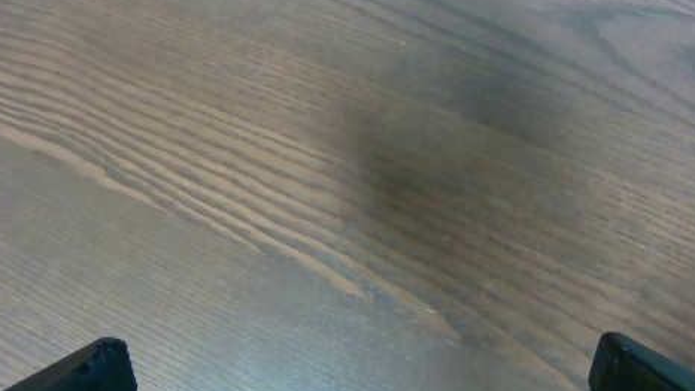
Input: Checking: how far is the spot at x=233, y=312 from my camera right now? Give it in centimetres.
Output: 30.8cm
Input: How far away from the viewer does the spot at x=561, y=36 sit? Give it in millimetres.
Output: 357mm
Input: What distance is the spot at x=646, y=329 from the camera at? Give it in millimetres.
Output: 294mm
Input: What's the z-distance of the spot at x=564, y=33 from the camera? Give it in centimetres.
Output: 35.8cm
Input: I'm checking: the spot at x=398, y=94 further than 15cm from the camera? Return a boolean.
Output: True
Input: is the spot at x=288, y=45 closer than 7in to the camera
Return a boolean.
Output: False
